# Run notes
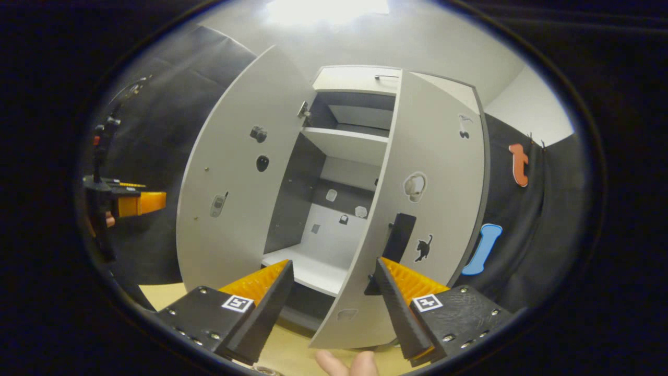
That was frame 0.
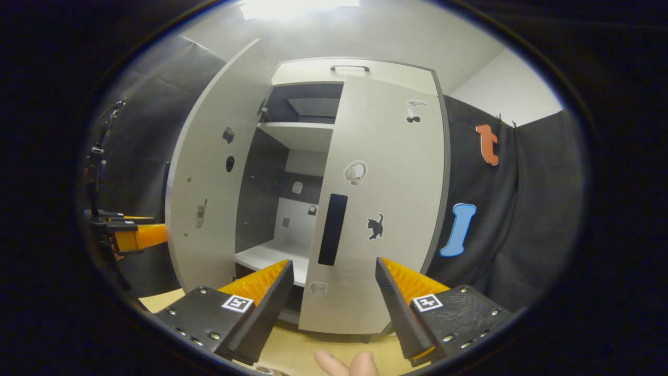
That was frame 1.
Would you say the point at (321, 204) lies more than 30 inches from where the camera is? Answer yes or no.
No

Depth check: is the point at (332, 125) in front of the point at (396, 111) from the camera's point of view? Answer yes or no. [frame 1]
No

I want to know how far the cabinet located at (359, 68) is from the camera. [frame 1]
14.6 inches

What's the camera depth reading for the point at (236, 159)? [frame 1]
13.6 inches

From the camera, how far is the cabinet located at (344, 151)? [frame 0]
22.4 inches

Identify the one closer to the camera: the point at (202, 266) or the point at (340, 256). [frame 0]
The point at (202, 266)

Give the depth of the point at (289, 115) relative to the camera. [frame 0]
14.0 inches

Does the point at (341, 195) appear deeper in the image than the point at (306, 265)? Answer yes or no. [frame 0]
Yes

